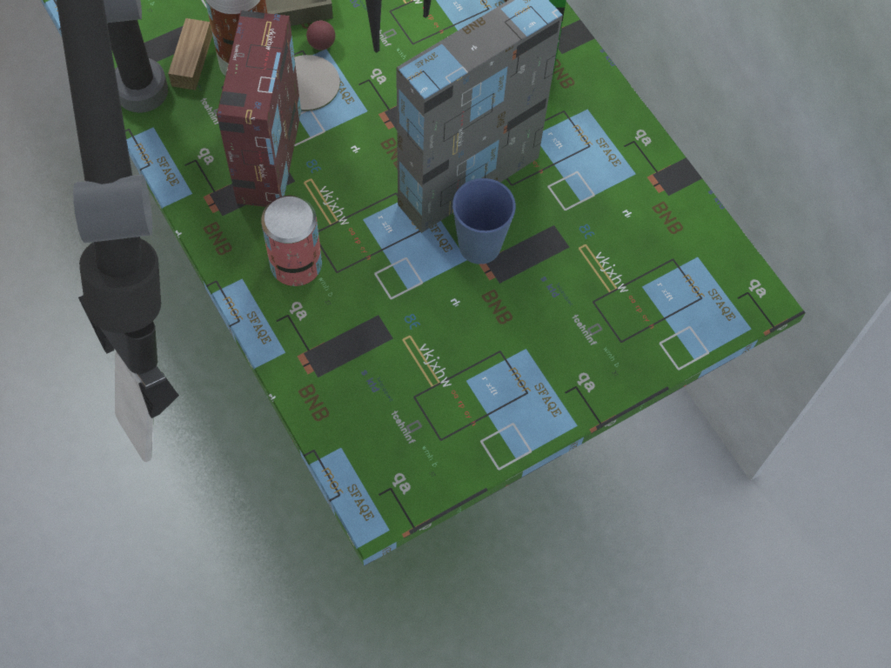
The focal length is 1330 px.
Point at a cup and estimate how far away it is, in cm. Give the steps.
Location: (482, 213)
Edges: (479, 178), (492, 259)
Apparent size = sqrt((492 - 479)^2 + (259 - 178)^2) = 82 px
Actual size: about 10.5 cm
Distance = focal length * actual size / apparent size = 1330 * 10.5 / 82 = 170.3 cm
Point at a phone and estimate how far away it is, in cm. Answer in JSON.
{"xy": [132, 410], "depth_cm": 141.3}
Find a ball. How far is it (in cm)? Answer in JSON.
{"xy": [320, 35], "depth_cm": 181.3}
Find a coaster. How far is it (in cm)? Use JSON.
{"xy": [316, 82], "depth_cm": 181.9}
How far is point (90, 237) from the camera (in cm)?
116.8
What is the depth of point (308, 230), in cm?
158.8
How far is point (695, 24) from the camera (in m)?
1.942
